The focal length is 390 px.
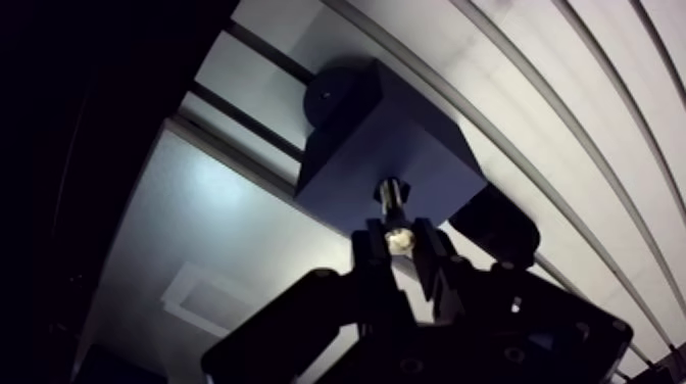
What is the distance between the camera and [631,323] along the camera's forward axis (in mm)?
387

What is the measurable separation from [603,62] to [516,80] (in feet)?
0.261

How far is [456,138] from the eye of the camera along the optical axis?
21.8 cm

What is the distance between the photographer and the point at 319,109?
0.792 feet

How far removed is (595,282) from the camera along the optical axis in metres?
0.337

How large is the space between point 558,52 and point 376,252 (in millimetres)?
191

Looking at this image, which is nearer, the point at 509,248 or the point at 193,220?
the point at 509,248

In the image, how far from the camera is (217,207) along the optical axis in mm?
290

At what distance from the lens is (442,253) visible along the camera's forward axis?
14.3 cm

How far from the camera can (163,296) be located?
35.9 centimetres

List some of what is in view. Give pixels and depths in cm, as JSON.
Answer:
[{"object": "blue block", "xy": [380, 123], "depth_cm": 18.1}]

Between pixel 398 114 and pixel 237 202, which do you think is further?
pixel 237 202

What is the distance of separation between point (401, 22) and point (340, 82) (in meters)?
0.053

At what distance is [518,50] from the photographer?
0.223 meters

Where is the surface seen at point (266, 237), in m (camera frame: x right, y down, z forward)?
(-0.048, 0.033, 0.306)

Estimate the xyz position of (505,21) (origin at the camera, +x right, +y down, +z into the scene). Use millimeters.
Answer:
(110, -108, 208)

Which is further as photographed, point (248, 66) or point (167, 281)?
point (167, 281)

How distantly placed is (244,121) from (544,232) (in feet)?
0.860
